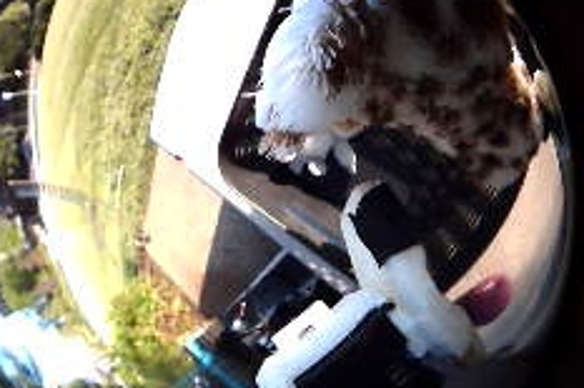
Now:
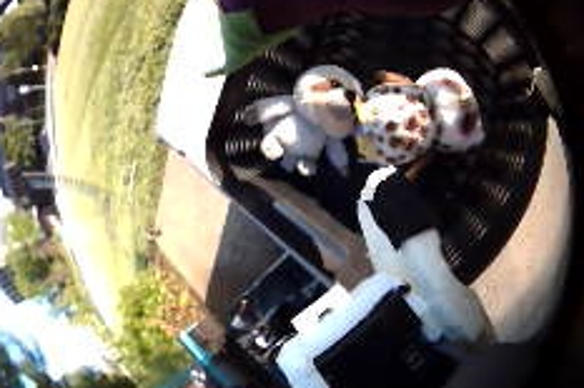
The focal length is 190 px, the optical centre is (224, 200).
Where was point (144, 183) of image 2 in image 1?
[131, 189]
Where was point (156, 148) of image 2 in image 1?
[144, 153]
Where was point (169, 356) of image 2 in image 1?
[165, 364]
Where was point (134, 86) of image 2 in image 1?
[120, 90]
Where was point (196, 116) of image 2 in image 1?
[194, 119]
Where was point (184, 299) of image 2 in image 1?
[176, 305]
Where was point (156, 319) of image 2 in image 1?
[150, 327]
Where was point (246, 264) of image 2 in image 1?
[242, 265]
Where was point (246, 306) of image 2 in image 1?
[244, 308]
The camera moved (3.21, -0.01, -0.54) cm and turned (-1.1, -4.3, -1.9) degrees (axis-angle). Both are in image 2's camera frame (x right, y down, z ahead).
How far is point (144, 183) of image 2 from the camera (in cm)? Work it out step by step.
Match in image 1: (131, 189)
Lens distortion: small
Corrected for the turn = (131, 189) rotated by (1.1, 4.3, 1.9) degrees = (148, 183)
Shift in x = 148 - 144 = 4 px, too small to triangulate
Estimated depth: about 182.4 cm
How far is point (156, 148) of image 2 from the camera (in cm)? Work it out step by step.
Match in image 1: (144, 153)
Lens distortion: small
Corrected for the turn = (144, 153) rotated by (1.1, 4.3, 1.9) degrees = (162, 148)
Shift in x = 162 - 156 = 6 px, too small to triangulate
Estimated depth: about 150.1 cm
